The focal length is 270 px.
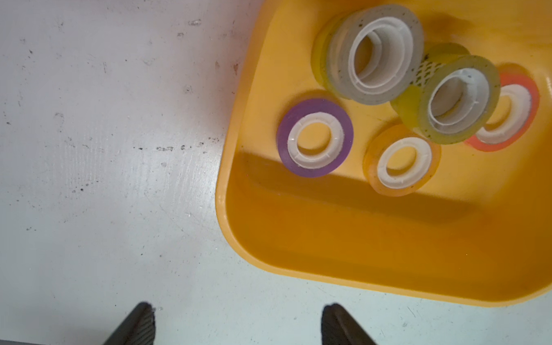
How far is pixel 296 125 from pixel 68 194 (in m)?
0.178

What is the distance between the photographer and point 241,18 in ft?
0.543

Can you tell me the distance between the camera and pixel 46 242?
202mm

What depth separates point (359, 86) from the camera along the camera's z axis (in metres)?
0.160

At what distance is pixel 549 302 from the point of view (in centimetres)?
34.2

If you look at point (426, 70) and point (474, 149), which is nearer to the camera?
point (426, 70)

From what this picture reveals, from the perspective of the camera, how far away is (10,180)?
0.577 feet

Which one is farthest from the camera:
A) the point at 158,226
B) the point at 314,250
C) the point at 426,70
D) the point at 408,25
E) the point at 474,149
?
the point at 474,149

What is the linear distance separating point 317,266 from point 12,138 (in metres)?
0.223

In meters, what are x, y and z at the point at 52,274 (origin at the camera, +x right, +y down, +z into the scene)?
(-0.197, 0.084, 0.217)

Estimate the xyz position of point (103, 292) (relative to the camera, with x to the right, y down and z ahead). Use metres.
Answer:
(-0.160, 0.104, 0.235)

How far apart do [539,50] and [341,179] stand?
14.3 centimetres

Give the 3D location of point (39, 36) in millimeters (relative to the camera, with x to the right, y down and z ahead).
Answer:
(-144, -77, 145)

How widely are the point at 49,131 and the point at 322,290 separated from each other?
0.869ft

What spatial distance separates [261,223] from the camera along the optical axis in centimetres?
19.0

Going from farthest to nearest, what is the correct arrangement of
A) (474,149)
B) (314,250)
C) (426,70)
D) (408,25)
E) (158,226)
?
(474,149) → (158,226) → (314,250) → (426,70) → (408,25)

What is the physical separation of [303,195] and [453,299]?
11.6 cm

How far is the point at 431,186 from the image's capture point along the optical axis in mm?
245

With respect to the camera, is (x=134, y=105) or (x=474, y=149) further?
(x=474, y=149)

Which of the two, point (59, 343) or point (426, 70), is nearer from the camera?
point (426, 70)

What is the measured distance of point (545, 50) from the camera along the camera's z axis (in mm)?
201

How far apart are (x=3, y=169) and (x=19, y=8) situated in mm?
106

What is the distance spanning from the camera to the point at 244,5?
0.163 m
